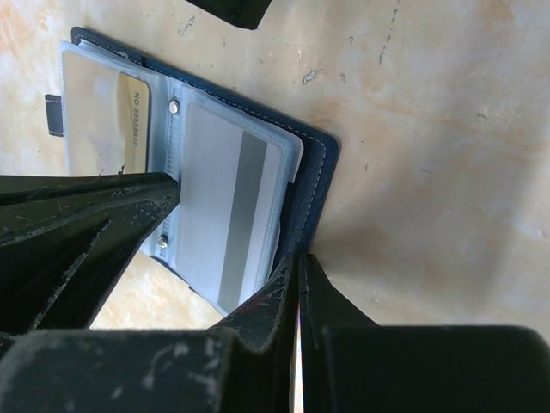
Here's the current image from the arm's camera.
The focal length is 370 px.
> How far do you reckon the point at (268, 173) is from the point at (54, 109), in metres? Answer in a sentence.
It comes to 0.169 meters.
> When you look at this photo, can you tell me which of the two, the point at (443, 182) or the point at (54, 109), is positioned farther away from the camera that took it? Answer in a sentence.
The point at (54, 109) is the more distant one.
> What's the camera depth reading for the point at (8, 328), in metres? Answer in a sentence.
That's 0.135 meters.
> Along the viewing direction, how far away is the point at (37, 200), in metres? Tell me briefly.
0.135 meters.
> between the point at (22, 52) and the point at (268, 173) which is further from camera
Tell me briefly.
Farther: the point at (22, 52)
